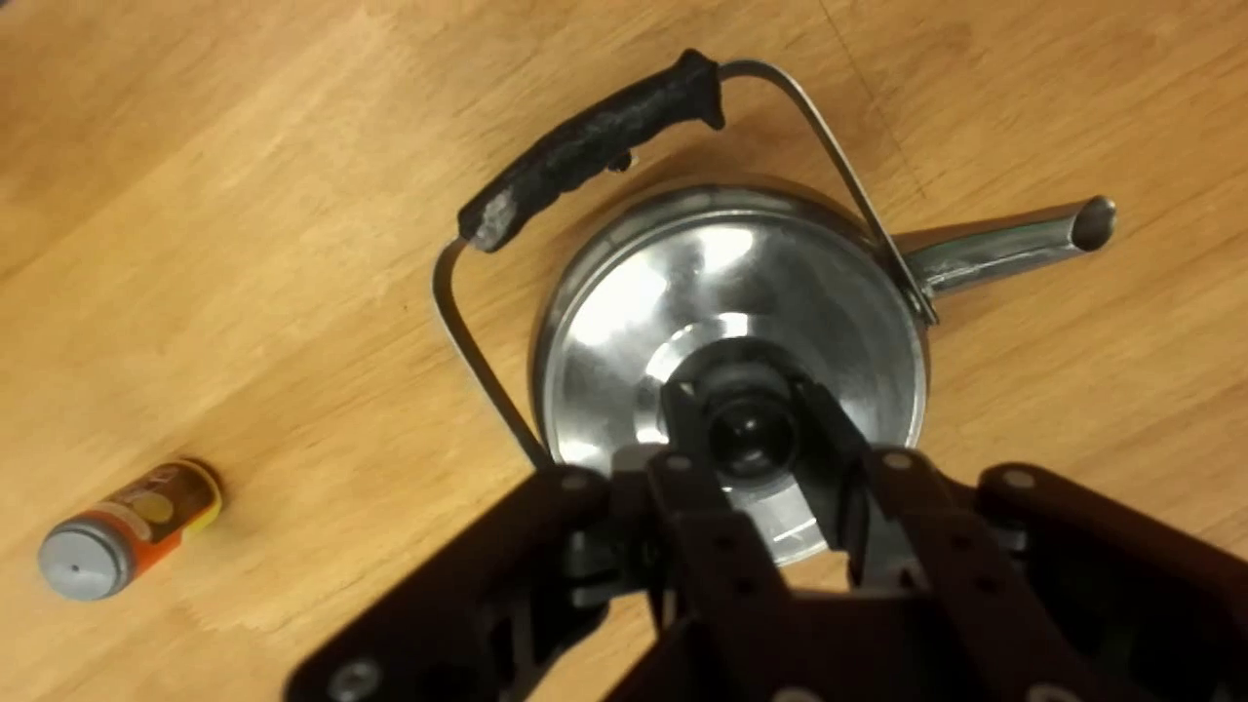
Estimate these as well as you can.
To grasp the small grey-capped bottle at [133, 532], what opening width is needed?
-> 27 millimeters
